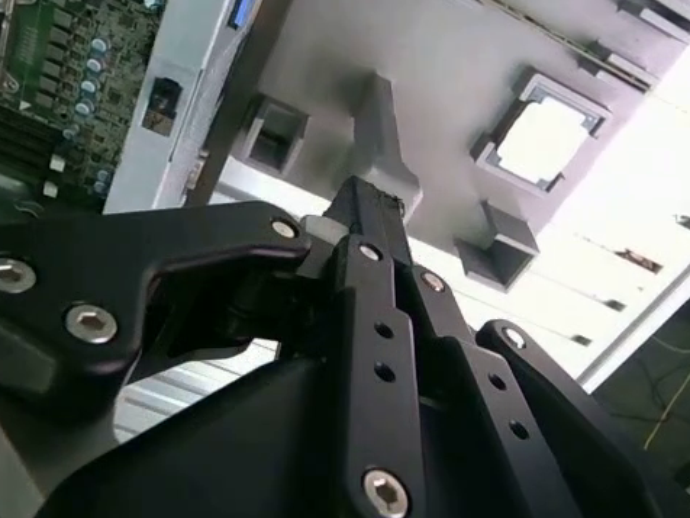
Prompt: What's the camera depth reading for the cpu seen at (541,140) in inches? Answer in a sentence.
Response: The depth is 14 in.

Prompt: Camera distance of the spot at pixel (612,295) in inches? Tell me briefly.
Response: 17 in.

Prompt: the depth at the spot at pixel (547,31) in inches? Tell me briefly.
Response: About 13 in from the camera.

Prompt: The spot at pixel (337,375) or the spot at pixel (647,263): which one is nearer the camera? Answer in a sentence.
Response: It looks like the spot at pixel (337,375) is nearer.

